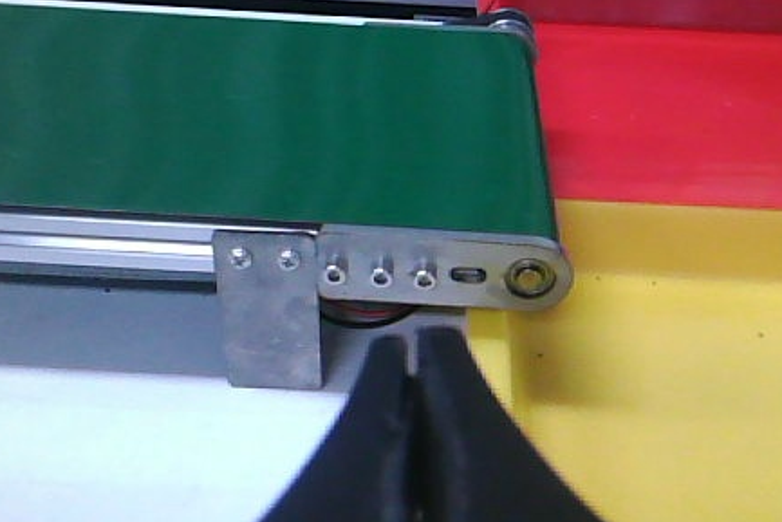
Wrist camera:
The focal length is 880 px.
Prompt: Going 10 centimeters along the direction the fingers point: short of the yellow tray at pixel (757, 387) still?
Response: Yes.

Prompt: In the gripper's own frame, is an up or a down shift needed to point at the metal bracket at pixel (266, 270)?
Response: Down.

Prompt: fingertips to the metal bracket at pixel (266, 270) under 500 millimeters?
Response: Yes.

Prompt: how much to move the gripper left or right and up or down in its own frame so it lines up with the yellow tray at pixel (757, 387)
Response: Right 0.123 meters, down 0.116 meters.

